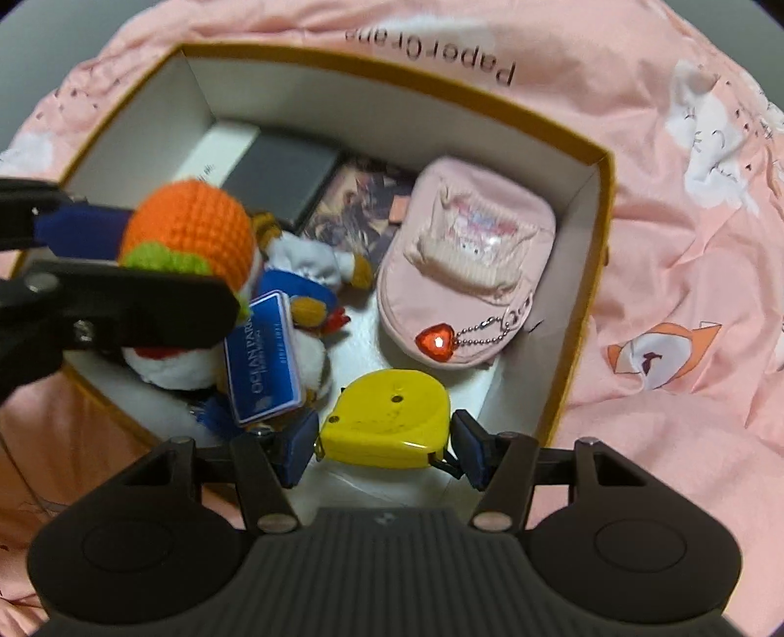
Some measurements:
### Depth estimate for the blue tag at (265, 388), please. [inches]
6.3 in or so.

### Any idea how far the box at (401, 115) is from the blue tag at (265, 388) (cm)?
~17.1 cm

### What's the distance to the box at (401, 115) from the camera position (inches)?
About 7.6 in.

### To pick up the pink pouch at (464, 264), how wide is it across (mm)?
I'd put it at 84 mm.

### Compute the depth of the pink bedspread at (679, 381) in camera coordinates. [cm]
Depth: 18.2 cm.

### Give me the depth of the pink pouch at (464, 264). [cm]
It's about 18.9 cm away.

